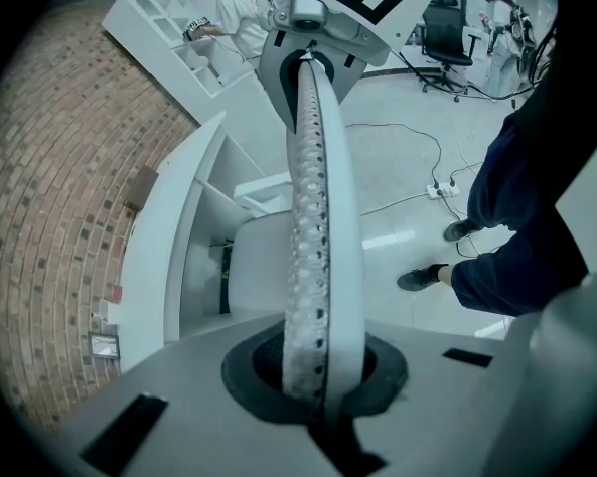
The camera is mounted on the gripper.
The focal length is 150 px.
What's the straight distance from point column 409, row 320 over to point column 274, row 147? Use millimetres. 1619 millimetres.
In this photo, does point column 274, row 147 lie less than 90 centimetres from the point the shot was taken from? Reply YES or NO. NO.
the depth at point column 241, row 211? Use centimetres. 65.0 centimetres.
